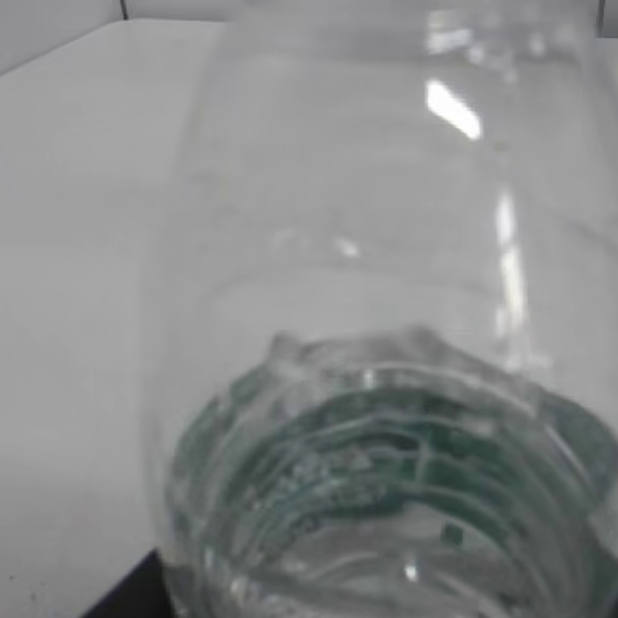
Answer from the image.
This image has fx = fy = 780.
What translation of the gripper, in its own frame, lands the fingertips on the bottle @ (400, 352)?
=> 0.4 centimeters right / 2.1 centimeters down / 15.5 centimeters forward
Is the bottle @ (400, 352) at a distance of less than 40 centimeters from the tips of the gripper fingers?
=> yes
